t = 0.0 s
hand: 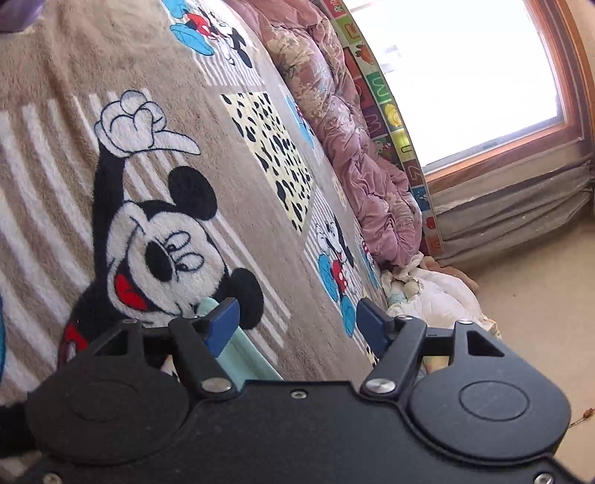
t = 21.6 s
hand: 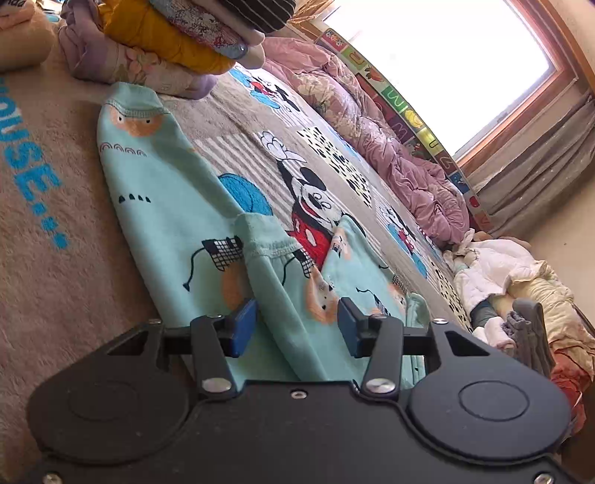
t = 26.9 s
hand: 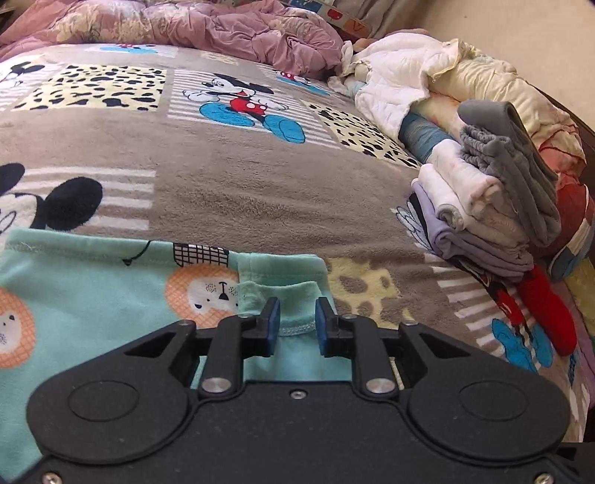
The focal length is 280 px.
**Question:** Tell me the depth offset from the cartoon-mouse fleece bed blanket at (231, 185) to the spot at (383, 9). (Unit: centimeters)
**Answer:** 85.9 centimetres.

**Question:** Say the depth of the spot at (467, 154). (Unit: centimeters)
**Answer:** 34.0 centimetres.

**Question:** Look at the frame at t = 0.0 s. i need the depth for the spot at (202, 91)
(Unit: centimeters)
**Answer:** 32.3 centimetres.

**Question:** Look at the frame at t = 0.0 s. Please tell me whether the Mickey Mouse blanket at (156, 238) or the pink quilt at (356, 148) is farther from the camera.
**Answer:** The pink quilt.

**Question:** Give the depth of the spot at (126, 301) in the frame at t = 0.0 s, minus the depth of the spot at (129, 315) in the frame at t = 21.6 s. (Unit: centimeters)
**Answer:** 2.4 centimetres.

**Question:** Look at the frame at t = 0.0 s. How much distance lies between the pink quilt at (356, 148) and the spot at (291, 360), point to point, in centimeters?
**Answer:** 100.8 centimetres.

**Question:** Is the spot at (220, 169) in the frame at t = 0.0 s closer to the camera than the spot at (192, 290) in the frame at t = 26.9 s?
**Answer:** Nope.

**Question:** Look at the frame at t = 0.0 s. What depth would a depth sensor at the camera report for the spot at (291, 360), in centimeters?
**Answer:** 29.0 centimetres.

